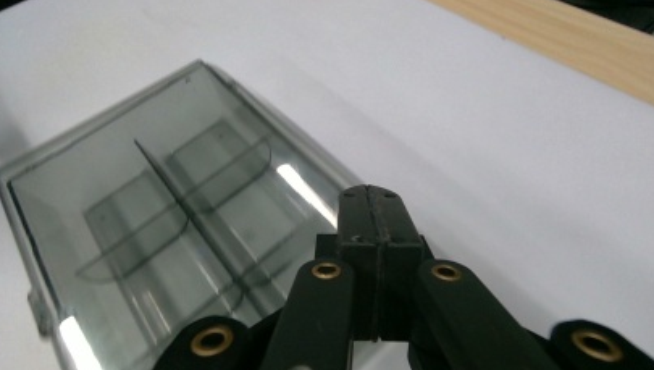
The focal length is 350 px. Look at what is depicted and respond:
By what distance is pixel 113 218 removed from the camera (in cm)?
22.1

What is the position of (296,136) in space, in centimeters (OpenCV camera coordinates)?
(-2.1, -3.3, 23.8)

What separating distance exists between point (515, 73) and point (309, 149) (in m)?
0.155

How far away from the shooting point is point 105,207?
0.743 feet

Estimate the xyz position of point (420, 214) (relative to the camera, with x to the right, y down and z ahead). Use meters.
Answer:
(0.053, 0.016, 0.197)

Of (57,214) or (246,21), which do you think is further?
(246,21)

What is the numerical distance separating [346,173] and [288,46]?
0.139 m

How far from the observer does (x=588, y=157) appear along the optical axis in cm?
20.2

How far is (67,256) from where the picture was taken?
212 millimetres

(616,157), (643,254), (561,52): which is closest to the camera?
(643,254)

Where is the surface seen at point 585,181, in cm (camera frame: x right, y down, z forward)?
(14.5, -0.2, 19.4)

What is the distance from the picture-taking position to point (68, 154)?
25.7 centimetres

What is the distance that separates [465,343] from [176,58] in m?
0.319

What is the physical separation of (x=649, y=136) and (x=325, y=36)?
9.11 inches

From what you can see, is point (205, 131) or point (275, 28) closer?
point (205, 131)

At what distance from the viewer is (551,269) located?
0.563 ft

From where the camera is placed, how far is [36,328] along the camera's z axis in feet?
0.625

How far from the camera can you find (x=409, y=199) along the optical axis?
0.663 feet

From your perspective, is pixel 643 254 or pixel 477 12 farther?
pixel 477 12

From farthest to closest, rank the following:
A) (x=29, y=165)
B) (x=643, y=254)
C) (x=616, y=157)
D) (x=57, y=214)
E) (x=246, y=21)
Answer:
(x=246, y=21), (x=29, y=165), (x=57, y=214), (x=616, y=157), (x=643, y=254)

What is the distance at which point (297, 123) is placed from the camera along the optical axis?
244 millimetres

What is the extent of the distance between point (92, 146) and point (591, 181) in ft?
1.076

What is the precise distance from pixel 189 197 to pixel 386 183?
122 millimetres
